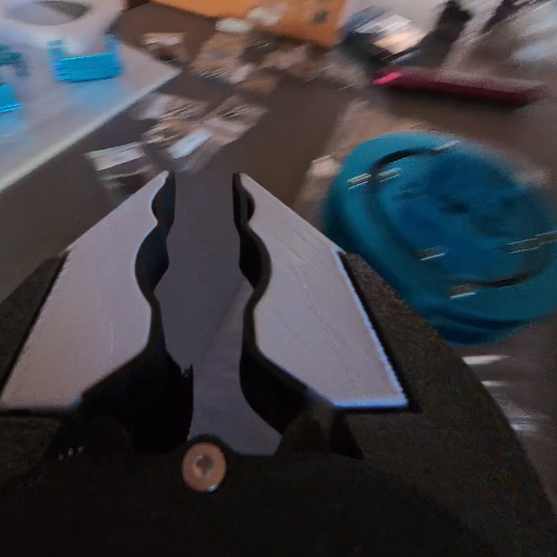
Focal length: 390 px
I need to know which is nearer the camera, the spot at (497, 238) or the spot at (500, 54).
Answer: the spot at (497, 238)
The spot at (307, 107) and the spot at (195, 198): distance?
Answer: 0.162 meters
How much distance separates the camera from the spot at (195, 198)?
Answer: 0.275 meters
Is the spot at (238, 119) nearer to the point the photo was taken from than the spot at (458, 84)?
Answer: yes
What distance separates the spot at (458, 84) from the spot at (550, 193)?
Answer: 0.136 meters
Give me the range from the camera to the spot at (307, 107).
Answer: 0.361 meters
